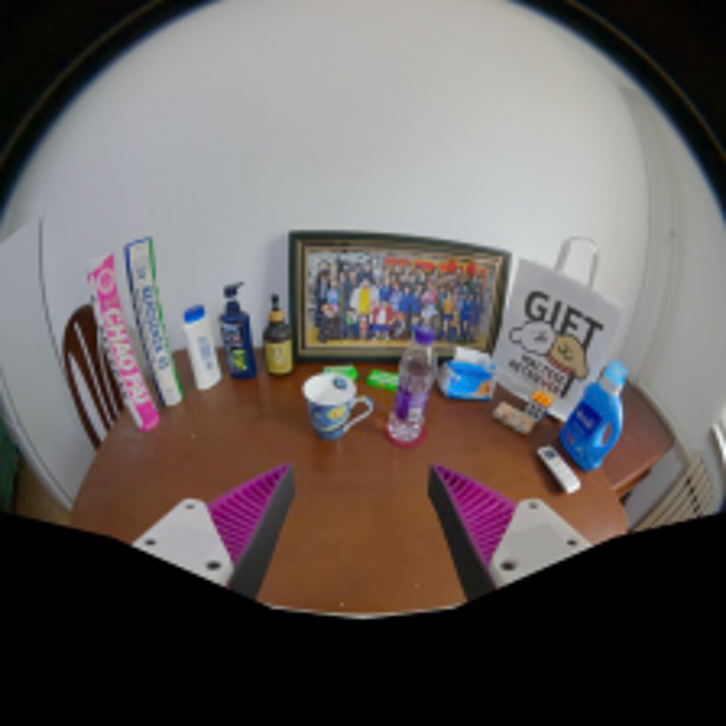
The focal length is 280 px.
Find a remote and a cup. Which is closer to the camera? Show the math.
Remote: pixel (565, 478), depth: about 42.0 cm
Cup: pixel (332, 409), depth: about 46.9 cm
Depths: 42.0 < 46.9
Closer to the camera: remote
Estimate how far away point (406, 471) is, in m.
0.48
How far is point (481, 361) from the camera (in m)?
0.65
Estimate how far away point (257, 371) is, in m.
0.71
